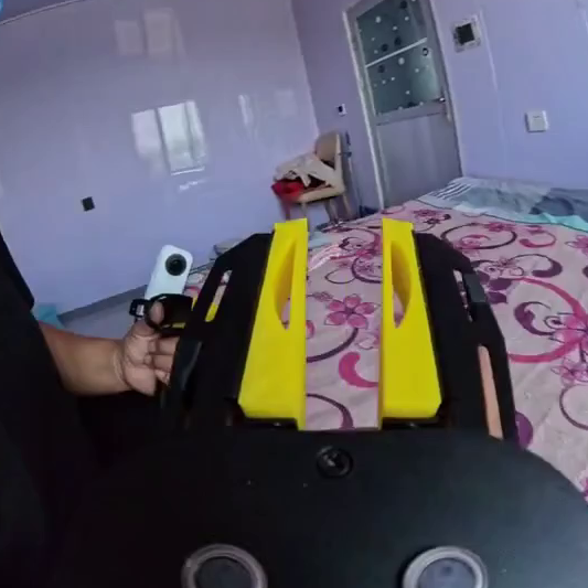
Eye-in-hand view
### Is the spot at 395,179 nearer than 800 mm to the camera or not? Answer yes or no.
No

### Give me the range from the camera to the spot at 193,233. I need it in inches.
99.1 in

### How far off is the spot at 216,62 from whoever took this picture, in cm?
212.2 cm

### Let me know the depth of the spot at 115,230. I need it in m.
2.283 m

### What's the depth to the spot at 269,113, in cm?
242.2 cm

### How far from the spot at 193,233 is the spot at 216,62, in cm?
147.1 cm

